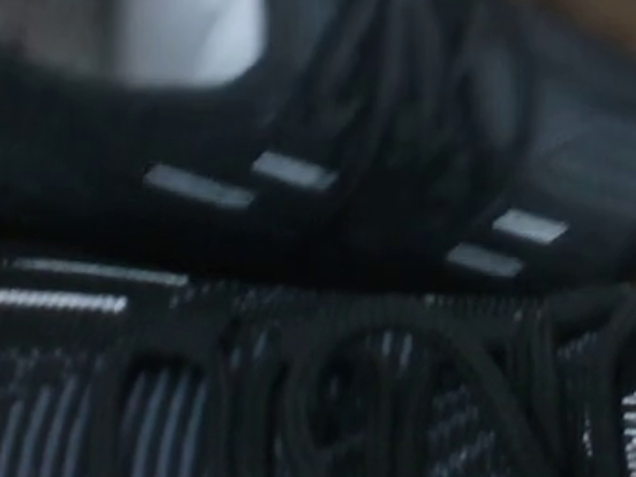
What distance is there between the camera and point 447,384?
0.434ft

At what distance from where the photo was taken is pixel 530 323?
130mm

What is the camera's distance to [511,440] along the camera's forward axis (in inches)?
4.87

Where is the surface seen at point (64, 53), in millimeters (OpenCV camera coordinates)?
(-41, -30, 187)

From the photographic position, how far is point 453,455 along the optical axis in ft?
0.423

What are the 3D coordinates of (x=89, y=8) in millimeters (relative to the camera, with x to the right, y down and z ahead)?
(-38, -38, 190)

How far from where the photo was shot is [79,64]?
187mm

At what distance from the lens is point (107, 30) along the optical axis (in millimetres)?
190

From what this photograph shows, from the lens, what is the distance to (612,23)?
1.097 ft

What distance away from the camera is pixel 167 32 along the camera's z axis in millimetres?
193

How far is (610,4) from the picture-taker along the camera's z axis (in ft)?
1.070
